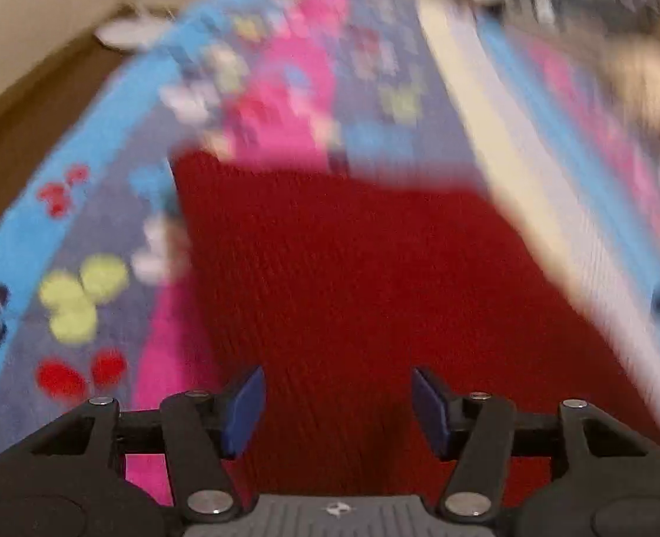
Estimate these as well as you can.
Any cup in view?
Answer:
No.
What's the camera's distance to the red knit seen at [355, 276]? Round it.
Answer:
9 inches.
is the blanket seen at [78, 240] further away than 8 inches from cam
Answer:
Yes.
